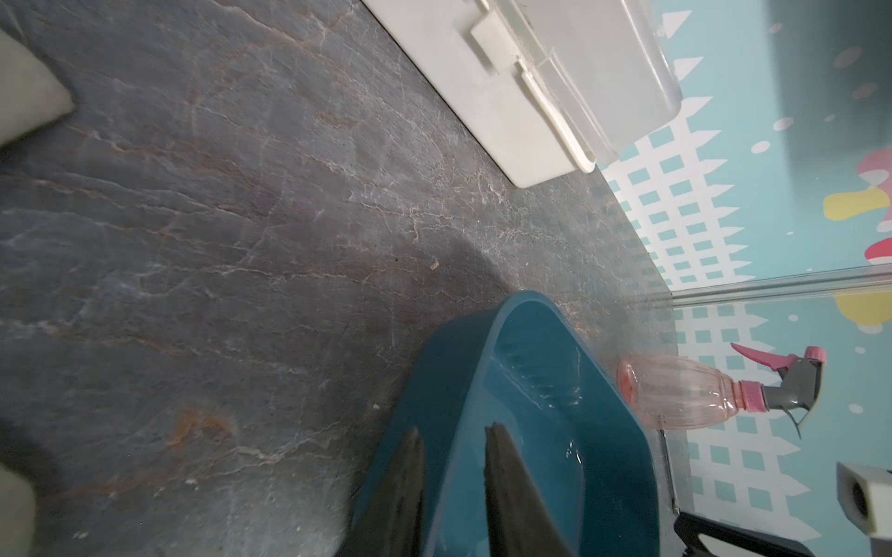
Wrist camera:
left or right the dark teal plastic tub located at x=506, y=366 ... Right
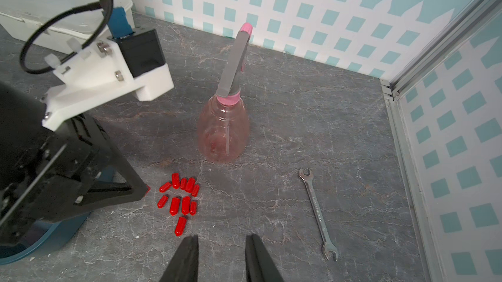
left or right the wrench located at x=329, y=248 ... Right
